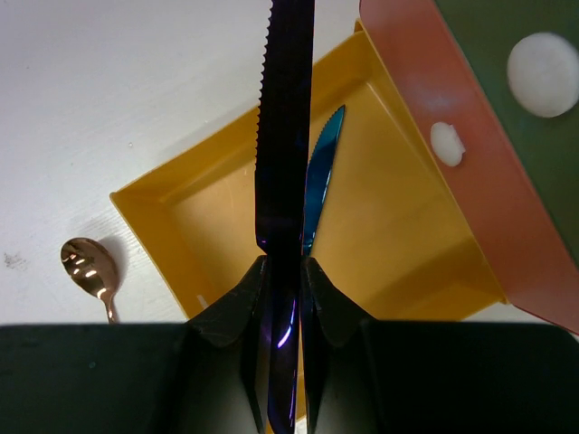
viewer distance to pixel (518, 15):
10 centimetres.
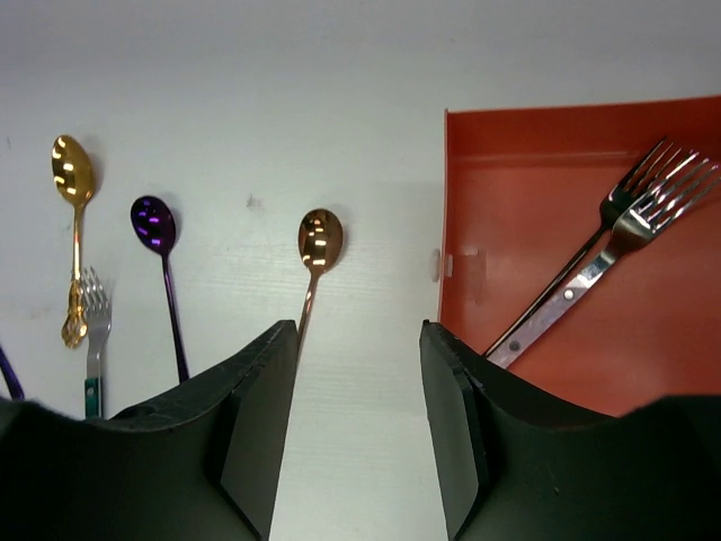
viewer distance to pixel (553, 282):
28 centimetres.
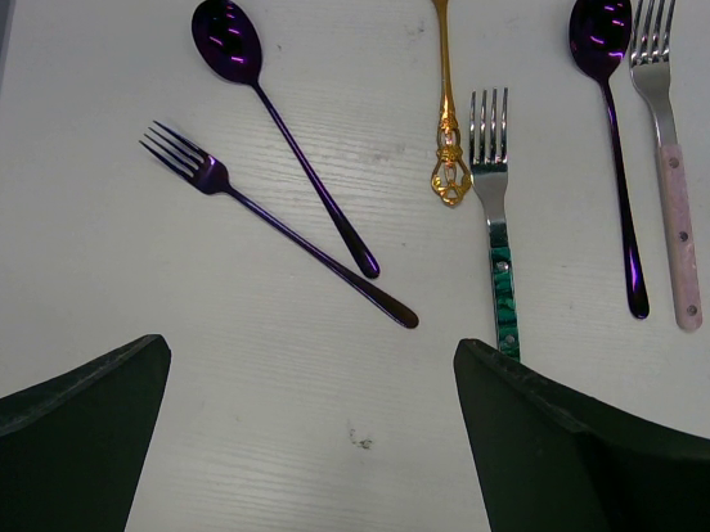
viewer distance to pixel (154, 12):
35 centimetres.
